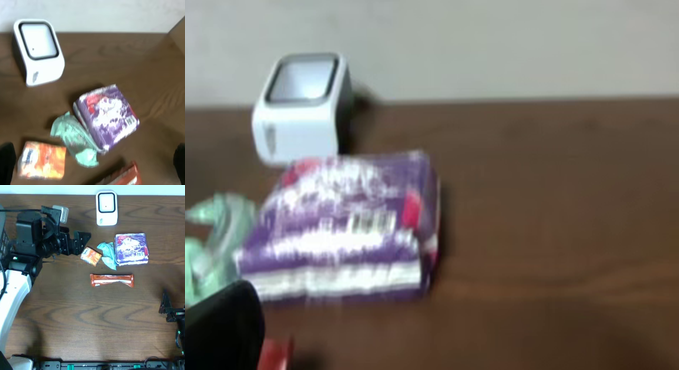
How far ahead, along the approach direction, is the purple packet at column 339, row 241 from the gripper fingers, in inches?
7.0 inches

Tell me whether the purple packet at column 339, row 241 is left or right of the end effector.
left

With 21 inches more along my pointing direction, would I still be short of the scanner at column 299, row 105? (Y/N)
N

hmm, the green packet at column 201, row 246... left of my hand or right?
left

